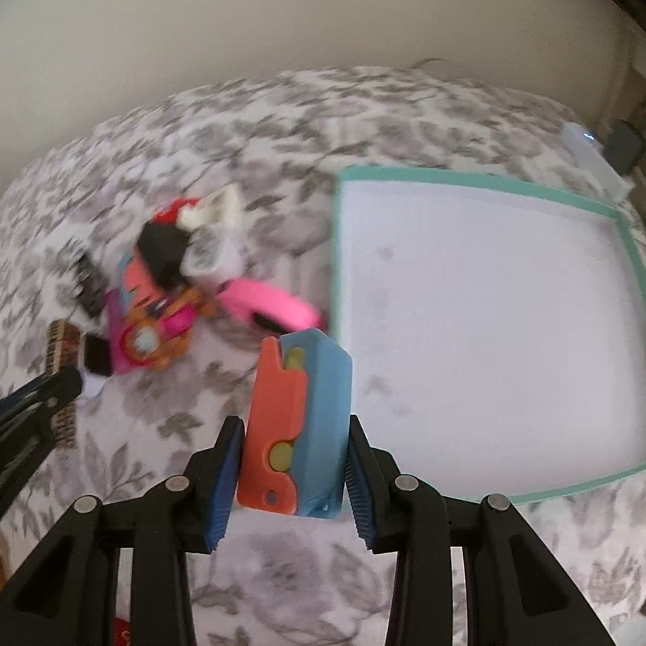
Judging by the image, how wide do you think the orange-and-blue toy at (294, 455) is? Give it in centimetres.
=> Around 3.4 cm.
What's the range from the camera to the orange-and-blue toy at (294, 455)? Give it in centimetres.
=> Around 9.6 cm.
